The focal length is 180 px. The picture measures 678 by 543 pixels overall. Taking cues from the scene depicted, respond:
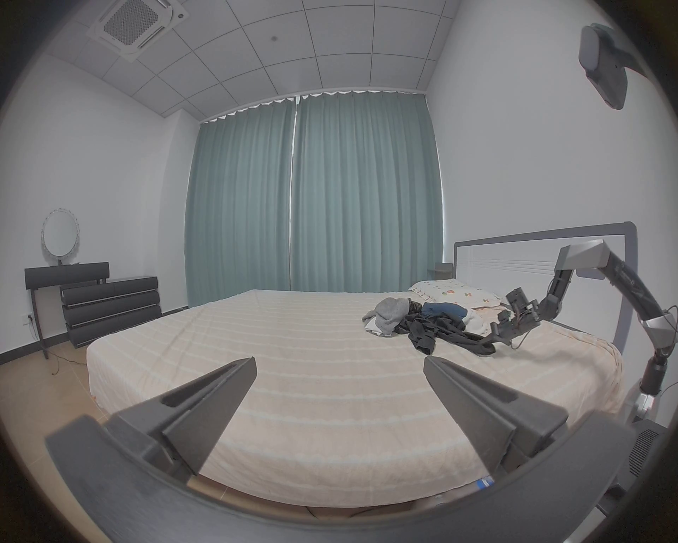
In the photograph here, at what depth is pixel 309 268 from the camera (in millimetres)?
1990

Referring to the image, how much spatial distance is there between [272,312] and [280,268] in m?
1.078

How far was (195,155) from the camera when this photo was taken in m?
2.021

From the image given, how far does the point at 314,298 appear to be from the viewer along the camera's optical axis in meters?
1.408

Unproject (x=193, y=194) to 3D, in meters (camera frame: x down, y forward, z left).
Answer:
(-1.081, 2.063, 2.054)

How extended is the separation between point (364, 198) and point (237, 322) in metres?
1.678

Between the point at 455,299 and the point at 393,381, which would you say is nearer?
the point at 393,381

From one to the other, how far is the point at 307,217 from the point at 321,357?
1.668 meters

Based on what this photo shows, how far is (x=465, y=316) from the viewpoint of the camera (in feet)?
2.136

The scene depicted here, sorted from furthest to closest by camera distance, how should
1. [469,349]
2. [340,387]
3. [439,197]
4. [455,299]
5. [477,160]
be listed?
1. [439,197]
2. [477,160]
3. [455,299]
4. [469,349]
5. [340,387]

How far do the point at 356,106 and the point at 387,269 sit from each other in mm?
2060

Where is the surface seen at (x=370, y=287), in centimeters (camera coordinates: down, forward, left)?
(17.3, 194.5, -35.0)

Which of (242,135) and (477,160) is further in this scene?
(242,135)

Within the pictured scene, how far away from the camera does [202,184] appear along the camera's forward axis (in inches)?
80.32

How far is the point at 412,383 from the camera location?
0.397 meters

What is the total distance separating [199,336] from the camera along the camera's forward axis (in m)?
0.611

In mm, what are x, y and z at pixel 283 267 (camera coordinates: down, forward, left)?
(-42, 2010, 617)

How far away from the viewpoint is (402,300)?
795 millimetres

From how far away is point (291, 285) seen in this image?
2.021 meters

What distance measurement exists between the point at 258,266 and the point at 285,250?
0.389m

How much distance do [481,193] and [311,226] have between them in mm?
1625

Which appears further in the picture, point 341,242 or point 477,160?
point 341,242

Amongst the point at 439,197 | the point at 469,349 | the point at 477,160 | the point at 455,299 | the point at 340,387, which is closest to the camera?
the point at 340,387
